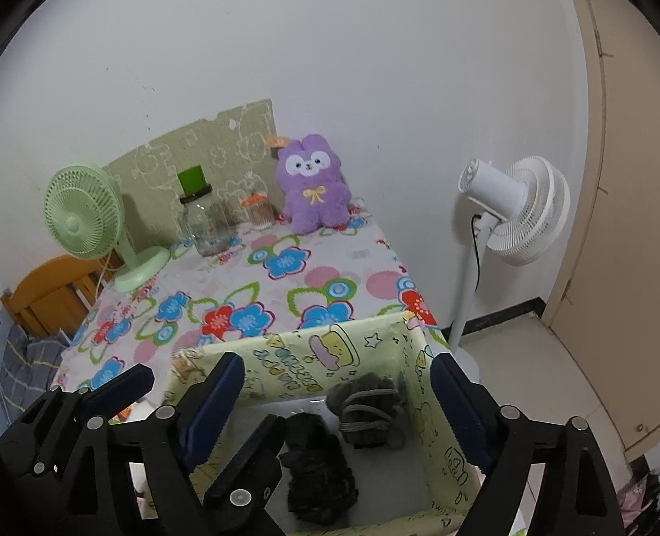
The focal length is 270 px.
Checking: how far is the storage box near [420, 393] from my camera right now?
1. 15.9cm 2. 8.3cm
1. 15.9cm
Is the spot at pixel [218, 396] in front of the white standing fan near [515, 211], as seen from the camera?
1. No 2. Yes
2. Yes
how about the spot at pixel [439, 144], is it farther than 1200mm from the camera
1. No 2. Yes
1. No
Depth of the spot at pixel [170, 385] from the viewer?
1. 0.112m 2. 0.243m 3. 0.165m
3. 0.165m
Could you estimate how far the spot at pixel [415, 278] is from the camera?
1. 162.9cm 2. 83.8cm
2. 83.8cm
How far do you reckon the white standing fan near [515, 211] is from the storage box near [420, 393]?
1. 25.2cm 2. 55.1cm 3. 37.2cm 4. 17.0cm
2. 55.1cm
